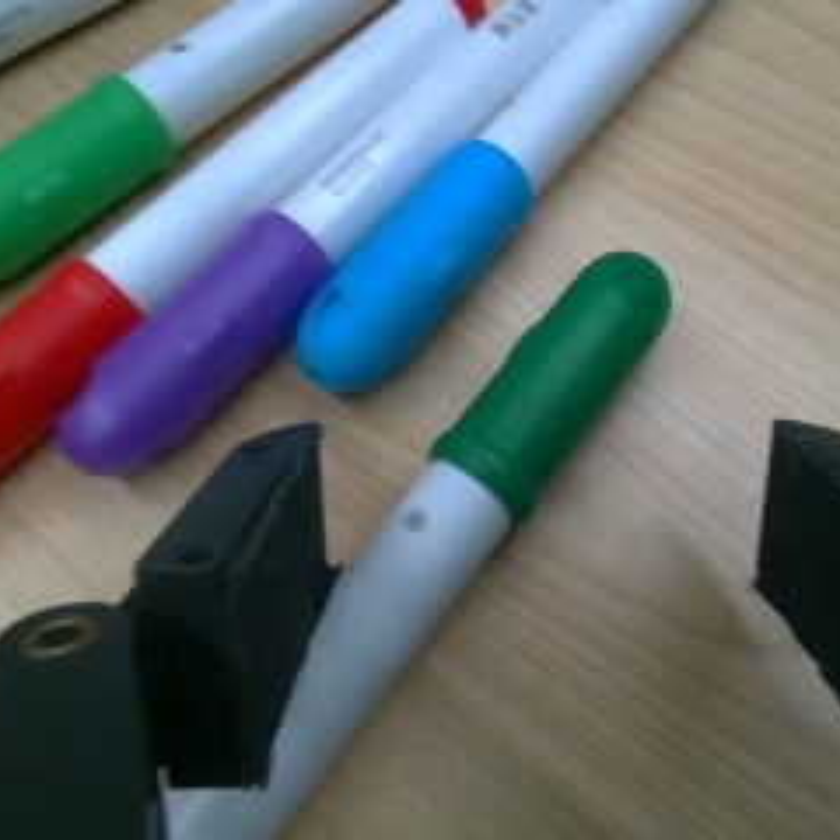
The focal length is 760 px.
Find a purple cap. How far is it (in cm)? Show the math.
Position in the image: (176, 365)
Opposite edges: (76, 461), (311, 240)
Size in pixels = √((311 - 76)² + (461 - 240)²) = 323 px
Physical size ≈ 4.7 cm
Distance = focal length × physical size / size in pixels = 760 × 4.7 / 323 = 11.1 cm
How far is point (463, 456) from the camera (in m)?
0.107
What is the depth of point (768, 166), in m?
0.146
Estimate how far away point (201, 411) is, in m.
0.113
